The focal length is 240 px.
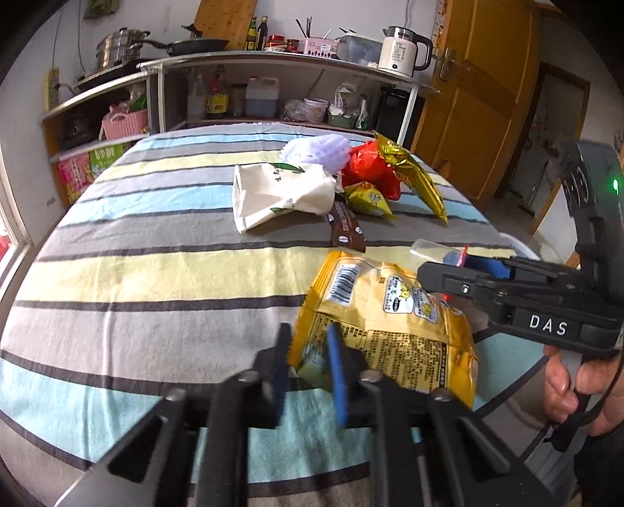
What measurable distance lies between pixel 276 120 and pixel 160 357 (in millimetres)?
1193

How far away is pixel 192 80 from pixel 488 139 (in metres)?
1.629

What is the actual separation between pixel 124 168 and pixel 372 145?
1.105ft

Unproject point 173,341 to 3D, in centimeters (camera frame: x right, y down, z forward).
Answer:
(-7.4, 4.1, 11.2)

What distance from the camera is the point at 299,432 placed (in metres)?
0.091

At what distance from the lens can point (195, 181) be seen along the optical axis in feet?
0.772

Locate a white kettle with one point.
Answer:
(406, 51)

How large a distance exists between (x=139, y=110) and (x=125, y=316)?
972mm

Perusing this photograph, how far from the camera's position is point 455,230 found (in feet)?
0.811

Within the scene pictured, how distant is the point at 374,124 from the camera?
1135mm

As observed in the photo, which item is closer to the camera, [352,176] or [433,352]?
[433,352]

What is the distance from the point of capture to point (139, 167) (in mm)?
256

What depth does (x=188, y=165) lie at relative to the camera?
0.265 meters

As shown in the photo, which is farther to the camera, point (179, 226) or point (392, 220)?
point (392, 220)

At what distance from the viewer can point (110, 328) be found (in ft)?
0.346

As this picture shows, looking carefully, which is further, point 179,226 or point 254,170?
point 254,170

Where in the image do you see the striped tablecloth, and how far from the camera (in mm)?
(156,273), 142 mm

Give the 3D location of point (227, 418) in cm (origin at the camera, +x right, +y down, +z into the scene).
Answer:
(-2.3, 4.3, 5.6)

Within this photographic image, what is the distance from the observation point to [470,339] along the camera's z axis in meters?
0.121
